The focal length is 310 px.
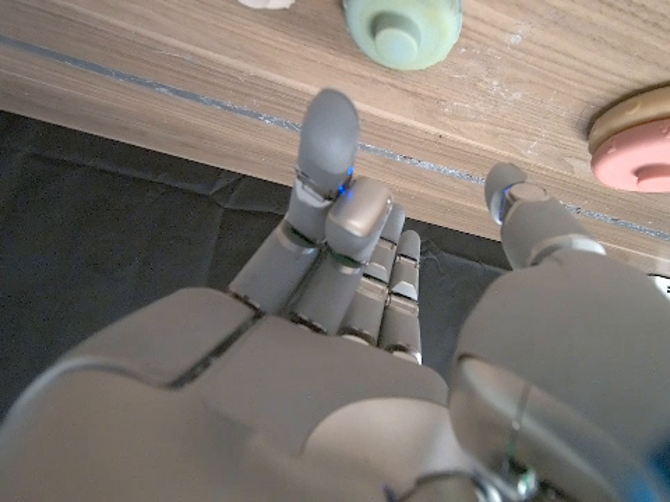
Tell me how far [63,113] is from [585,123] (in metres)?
0.66

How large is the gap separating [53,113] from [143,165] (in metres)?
0.12

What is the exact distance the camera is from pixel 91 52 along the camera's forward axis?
0.33 metres

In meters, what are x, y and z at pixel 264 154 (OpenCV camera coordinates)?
(-0.096, -0.127, 0.470)

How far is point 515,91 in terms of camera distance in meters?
0.21

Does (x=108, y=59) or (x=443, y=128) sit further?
(x=108, y=59)

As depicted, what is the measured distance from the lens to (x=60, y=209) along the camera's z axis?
0.59 m

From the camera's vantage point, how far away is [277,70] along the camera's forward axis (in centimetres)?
26.9

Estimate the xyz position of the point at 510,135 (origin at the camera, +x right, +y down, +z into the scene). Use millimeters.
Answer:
(157, -95, 260)

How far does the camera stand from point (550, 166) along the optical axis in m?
0.29

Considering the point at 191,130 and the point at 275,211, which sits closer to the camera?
the point at 191,130

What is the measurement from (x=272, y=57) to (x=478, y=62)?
153 millimetres

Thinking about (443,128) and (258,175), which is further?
(258,175)

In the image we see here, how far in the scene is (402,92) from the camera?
9.71 inches

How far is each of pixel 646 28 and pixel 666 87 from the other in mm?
49

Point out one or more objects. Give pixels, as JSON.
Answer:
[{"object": "green ring", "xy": [404, 28]}]

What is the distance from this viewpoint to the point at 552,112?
0.707 ft

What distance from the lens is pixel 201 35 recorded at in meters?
0.25
